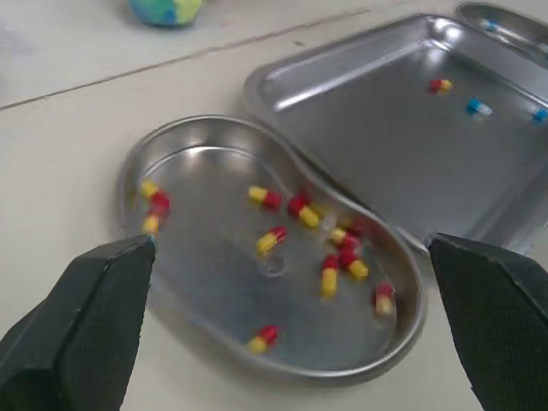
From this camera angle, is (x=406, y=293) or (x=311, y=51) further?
(x=311, y=51)

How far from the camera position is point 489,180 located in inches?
11.87

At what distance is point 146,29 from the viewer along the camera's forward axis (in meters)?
0.349

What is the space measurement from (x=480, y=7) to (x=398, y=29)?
0.174m

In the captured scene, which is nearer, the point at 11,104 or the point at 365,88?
the point at 11,104

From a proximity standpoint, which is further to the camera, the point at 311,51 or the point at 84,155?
the point at 311,51

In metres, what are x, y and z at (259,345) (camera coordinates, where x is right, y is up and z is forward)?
(-0.007, -0.063, 0.180)

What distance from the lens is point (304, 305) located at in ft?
0.662

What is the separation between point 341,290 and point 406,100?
0.215m

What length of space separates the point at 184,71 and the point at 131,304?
0.269m

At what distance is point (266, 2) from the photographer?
43.2 cm

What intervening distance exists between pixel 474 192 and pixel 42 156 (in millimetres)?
285

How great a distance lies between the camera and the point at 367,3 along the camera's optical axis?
48.1 centimetres

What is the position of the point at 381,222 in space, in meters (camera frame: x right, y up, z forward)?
(0.059, -0.009, 0.224)

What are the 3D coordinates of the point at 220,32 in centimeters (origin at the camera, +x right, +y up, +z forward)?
(-4.9, 15.9, 36.9)

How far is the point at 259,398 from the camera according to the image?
0.164 meters

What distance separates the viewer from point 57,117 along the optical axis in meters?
0.256

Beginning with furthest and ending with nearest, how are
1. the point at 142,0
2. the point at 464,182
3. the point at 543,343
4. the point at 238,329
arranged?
1. the point at 142,0
2. the point at 464,182
3. the point at 238,329
4. the point at 543,343

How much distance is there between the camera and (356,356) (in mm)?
186

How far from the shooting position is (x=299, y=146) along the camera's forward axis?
25.2cm

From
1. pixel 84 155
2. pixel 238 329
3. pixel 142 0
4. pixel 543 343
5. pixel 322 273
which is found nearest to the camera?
pixel 543 343

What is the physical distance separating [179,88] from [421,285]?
0.709 feet
